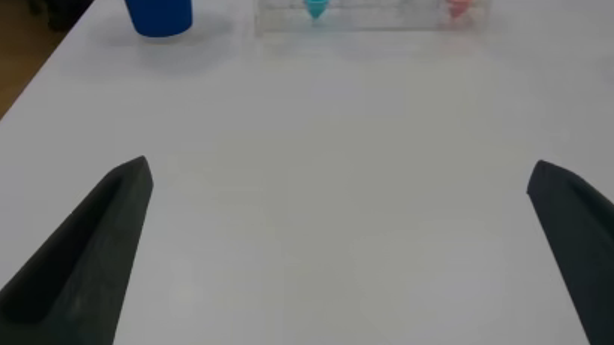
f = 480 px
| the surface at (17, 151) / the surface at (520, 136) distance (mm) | 382 |
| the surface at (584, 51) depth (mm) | 480 |
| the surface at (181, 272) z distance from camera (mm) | 276 |
